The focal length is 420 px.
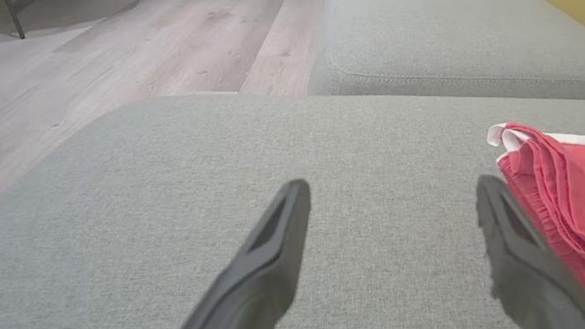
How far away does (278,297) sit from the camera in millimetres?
82

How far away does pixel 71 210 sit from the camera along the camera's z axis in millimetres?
352

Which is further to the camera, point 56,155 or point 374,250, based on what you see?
point 56,155

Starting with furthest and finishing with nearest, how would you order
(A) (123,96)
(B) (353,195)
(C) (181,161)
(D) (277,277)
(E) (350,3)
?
(A) (123,96)
(E) (350,3)
(C) (181,161)
(B) (353,195)
(D) (277,277)

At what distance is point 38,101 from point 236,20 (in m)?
0.908

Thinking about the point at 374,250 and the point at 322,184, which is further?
the point at 322,184

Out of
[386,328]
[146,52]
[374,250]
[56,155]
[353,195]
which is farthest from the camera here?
[146,52]

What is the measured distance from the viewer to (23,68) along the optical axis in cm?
159.6

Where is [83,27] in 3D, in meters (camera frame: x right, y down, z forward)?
(-0.849, -0.573, 1.955)

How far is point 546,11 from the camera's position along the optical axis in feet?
2.624

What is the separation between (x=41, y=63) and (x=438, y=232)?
169.6 centimetres

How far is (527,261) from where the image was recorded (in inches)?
2.65

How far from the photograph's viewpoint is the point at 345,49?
0.678m

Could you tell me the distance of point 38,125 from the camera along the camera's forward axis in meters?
1.255

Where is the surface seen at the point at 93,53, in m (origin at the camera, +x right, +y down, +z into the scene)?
(-0.697, -0.402, 1.689)

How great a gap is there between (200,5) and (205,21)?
0.907 feet

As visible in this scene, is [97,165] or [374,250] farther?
[97,165]

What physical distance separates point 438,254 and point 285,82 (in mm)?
1205

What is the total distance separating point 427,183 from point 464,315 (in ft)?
0.379

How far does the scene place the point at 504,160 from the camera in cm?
26.0

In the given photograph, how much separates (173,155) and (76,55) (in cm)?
148.7

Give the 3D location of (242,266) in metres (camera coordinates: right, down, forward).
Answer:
(-0.009, 0.019, 0.082)

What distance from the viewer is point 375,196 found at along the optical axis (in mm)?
311
